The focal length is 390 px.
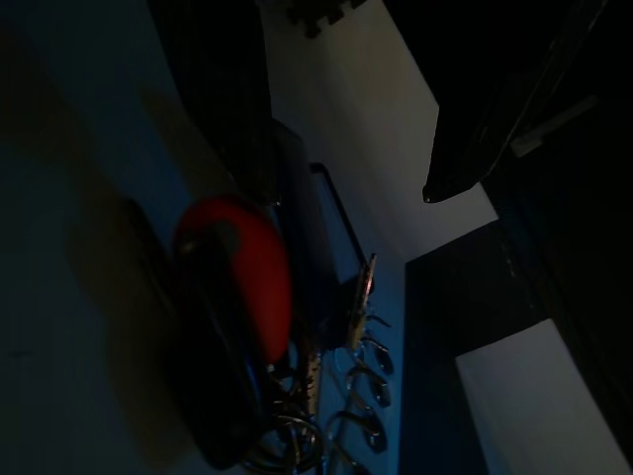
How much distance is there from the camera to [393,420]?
0.273 metres

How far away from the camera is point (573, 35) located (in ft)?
0.197

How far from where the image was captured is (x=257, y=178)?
9.2 centimetres

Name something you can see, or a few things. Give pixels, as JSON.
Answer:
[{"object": "red fob", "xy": [242, 272]}]

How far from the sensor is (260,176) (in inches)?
3.60

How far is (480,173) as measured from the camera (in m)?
0.088

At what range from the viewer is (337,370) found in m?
0.223

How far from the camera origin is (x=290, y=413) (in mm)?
106

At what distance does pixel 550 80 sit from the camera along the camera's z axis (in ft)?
0.218
